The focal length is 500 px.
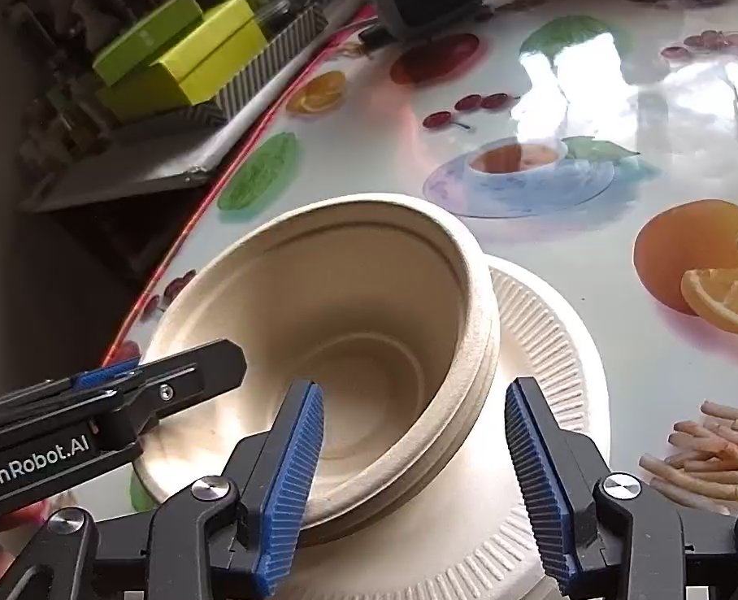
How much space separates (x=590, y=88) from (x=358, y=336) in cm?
22.3

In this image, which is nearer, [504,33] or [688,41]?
[688,41]

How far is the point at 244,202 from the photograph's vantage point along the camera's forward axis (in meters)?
0.379

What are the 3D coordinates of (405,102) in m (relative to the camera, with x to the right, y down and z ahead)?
(0.027, -0.151, 0.363)

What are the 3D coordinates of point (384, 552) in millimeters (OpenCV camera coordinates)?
(4, 86, 155)

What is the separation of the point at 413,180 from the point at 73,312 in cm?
103.5

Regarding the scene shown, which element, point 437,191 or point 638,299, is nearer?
point 638,299

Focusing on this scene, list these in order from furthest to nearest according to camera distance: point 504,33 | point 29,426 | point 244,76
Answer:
point 244,76 → point 504,33 → point 29,426

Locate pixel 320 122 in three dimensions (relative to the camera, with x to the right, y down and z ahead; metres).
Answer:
(-0.042, -0.149, 0.404)

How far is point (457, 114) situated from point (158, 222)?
81.5cm

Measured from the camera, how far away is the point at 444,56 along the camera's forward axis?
386 mm

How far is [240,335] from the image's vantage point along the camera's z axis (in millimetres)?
197

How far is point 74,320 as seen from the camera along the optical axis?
1037mm

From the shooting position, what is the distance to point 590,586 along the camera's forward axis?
6.1cm

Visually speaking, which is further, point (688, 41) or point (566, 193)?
point (688, 41)

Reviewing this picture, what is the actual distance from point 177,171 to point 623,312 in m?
0.482

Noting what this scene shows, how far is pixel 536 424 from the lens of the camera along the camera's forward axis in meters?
0.095

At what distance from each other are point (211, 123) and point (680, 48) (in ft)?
1.606

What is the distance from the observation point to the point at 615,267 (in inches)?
7.80

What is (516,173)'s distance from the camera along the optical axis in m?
0.261

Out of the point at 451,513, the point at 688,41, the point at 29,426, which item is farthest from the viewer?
the point at 688,41

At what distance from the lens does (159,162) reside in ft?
1.860

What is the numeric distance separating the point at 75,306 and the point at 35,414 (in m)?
1.122
